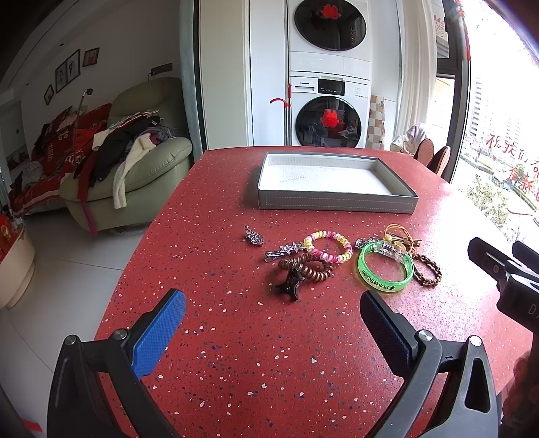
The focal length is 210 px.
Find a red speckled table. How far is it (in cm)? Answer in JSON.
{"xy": [253, 354], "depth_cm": 16.0}
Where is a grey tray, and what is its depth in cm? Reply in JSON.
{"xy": [337, 202], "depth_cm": 32.1}
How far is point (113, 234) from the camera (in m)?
1.172
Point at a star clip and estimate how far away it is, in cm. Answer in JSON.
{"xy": [286, 251], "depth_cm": 25.1}
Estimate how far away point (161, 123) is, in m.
1.165
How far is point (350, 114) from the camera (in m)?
1.260
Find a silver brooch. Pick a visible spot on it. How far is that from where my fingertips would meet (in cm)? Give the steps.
Where the fingertips would meet: pixel (271, 284), depth ≈ 13.1 cm
Silver brooch: pixel (253, 236), depth ≈ 27.9 cm
Forward = object depth - fingertip depth = 27.9 - 13.1 = 14.8 cm
Right of the fingertips ≈ -2.4 cm
Down from the fingertips ≈ -2.7 cm
Total distance = √(forward² + right² + down²) = √(14.8² + (-2.4)² + (-2.7)²) = 15.2 cm
